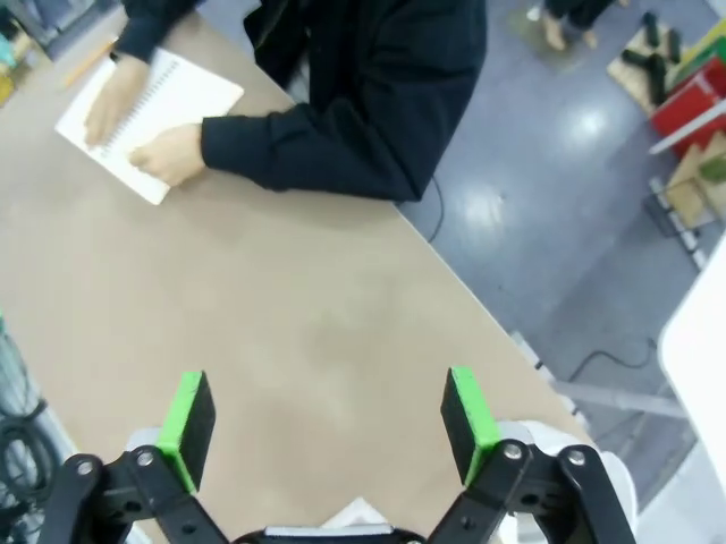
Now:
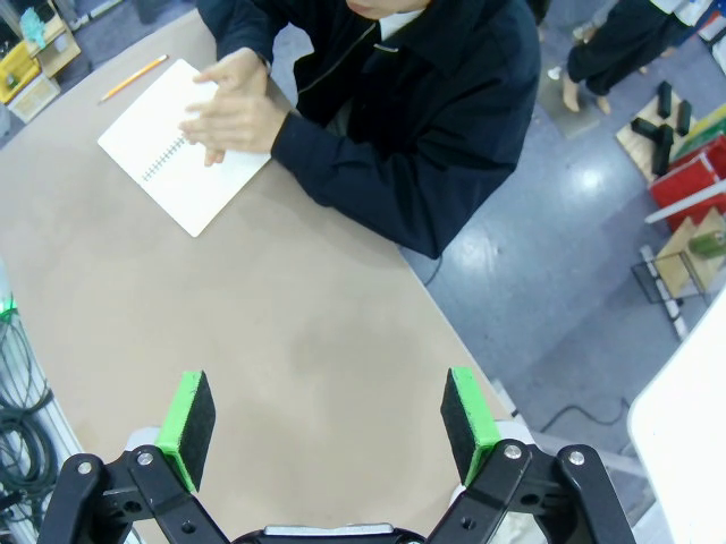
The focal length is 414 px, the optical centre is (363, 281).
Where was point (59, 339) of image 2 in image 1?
[38, 334]
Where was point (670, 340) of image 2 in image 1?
[690, 273]
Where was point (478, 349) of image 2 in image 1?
[492, 302]
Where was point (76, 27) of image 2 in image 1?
[47, 43]
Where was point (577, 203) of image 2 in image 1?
[577, 141]
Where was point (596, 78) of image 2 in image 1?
[577, 13]
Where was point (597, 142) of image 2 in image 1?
[588, 78]
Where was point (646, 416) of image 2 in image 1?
[678, 344]
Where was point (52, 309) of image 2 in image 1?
[29, 305]
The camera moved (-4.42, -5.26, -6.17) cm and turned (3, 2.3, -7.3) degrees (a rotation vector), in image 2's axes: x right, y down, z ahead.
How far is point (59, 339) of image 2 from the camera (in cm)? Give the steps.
In image 1: (38, 334)
Lens distortion: too large to triangulate
Estimated depth: about 53.8 cm
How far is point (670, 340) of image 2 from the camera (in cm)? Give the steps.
In image 1: (690, 273)
Lens distortion: too large to triangulate
Estimated depth: about 158.7 cm
